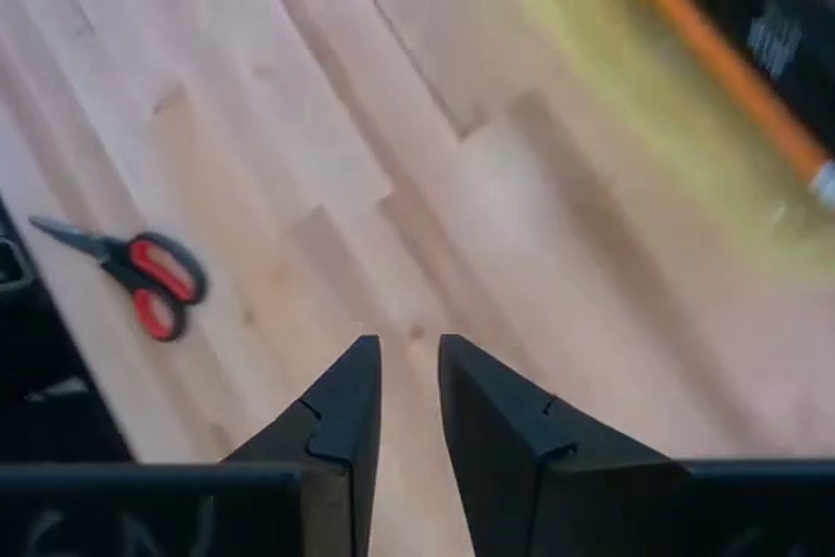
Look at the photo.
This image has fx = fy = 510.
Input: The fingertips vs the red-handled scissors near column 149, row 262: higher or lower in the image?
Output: lower
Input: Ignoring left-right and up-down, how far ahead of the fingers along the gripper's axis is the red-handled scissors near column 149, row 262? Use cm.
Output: 24.4 cm
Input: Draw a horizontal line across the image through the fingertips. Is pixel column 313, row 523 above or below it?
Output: below
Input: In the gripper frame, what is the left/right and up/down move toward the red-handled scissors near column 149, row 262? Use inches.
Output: 6.7 in to the left, 2.5 in down
